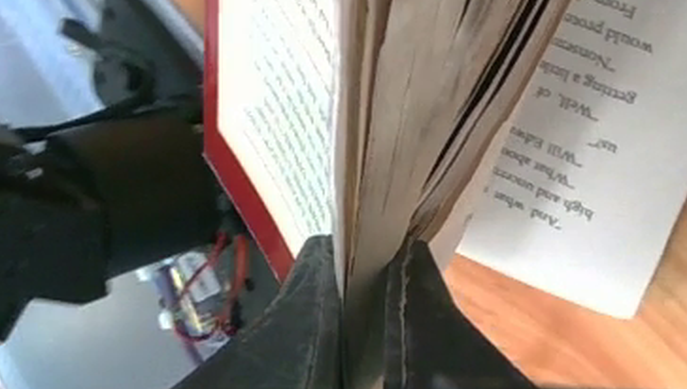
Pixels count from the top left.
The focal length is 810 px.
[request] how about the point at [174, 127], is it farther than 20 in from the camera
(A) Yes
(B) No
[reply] (B)
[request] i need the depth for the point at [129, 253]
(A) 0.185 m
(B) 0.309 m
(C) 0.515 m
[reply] (B)
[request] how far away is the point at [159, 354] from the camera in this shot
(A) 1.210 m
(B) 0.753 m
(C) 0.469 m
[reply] (C)
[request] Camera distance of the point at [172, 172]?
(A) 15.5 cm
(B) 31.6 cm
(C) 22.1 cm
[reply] (B)
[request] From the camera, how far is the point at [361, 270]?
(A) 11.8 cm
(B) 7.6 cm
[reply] (A)
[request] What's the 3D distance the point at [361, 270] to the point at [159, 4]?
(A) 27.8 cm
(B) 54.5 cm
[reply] (A)
